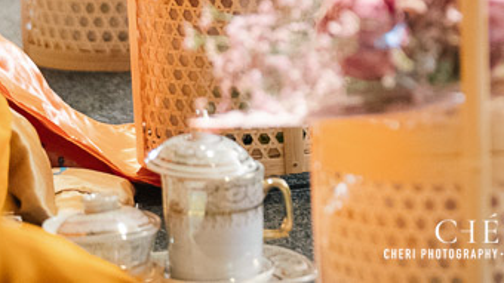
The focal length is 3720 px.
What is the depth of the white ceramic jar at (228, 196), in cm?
296.0
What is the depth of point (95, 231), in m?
2.985
